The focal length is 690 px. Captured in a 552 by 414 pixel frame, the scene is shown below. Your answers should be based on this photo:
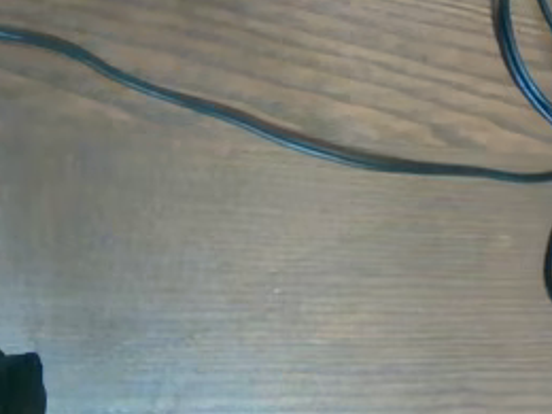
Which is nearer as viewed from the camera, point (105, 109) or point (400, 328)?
point (105, 109)

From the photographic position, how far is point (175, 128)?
353 mm

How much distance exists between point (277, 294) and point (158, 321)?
0.197 feet

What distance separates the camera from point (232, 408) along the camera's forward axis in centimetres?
34.8

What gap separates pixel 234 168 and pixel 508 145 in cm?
17.4

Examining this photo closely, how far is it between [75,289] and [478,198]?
0.227m

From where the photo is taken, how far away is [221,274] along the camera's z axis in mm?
353

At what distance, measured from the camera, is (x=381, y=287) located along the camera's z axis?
37.8cm

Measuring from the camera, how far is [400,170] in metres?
0.389

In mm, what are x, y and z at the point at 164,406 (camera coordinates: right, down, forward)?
(-51, 92, 339)

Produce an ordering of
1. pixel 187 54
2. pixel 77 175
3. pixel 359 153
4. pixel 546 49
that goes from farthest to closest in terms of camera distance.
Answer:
pixel 546 49 → pixel 359 153 → pixel 187 54 → pixel 77 175

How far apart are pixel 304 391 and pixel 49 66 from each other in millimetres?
203

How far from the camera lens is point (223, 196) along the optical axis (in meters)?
0.357

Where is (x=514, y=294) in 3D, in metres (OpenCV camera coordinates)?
(0.143, 0.052, 0.404)

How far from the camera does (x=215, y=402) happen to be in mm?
346

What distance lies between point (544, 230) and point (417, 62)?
0.430ft

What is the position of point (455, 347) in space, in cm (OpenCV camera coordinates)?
(10.2, 7.9, 38.8)

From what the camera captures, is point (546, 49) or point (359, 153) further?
point (546, 49)

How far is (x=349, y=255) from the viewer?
37.5 centimetres

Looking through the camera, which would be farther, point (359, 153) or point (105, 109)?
point (359, 153)

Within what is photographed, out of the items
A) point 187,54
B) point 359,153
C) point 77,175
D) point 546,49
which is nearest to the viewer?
point 77,175

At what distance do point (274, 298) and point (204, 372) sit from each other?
1.93 inches

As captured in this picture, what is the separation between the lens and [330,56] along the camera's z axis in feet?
1.256
